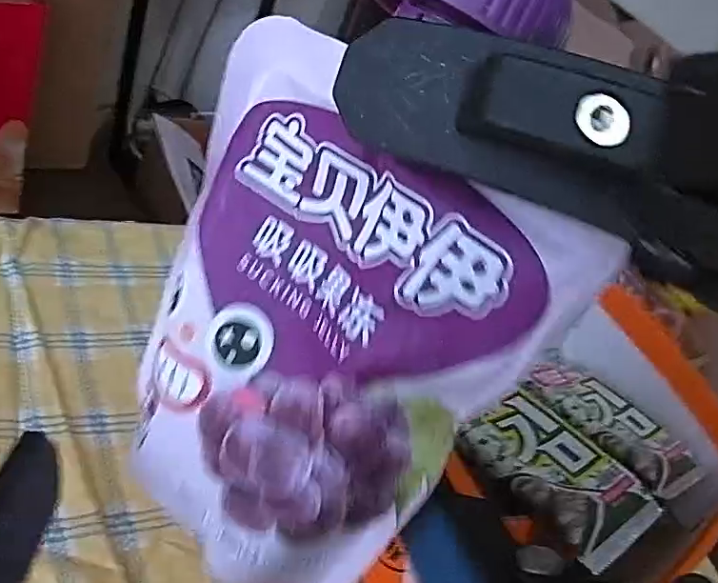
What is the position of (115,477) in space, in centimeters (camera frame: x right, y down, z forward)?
(-9.3, 7.4, 20.8)

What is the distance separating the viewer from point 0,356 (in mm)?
219

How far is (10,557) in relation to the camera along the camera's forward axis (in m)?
0.074

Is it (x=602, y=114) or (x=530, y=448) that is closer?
(x=602, y=114)

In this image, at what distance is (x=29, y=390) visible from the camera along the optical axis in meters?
0.215

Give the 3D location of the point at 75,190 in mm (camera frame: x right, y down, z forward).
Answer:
(-325, -120, 619)

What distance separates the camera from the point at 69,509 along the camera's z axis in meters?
0.186

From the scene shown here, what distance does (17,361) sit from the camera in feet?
0.729

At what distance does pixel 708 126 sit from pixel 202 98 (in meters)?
1.096

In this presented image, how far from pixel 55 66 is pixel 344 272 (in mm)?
602

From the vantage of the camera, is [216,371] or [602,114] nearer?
[602,114]

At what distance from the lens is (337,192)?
0.274 ft

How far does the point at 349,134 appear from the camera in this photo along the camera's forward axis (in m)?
0.082

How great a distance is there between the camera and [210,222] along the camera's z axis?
0.300 ft

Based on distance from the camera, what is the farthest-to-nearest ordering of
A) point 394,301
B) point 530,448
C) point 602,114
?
1. point 530,448
2. point 394,301
3. point 602,114

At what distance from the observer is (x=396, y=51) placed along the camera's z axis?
0.073m

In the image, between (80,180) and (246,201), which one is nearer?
(246,201)

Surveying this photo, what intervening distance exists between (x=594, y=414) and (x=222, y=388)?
0.965 feet

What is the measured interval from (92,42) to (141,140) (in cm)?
31.9

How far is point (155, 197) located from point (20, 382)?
48.0 centimetres

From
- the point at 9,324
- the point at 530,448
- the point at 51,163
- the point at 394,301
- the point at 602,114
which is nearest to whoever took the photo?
the point at 602,114

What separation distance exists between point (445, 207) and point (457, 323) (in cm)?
1.5

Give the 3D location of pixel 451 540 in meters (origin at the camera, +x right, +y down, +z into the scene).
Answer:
(0.017, 0.040, 0.090)
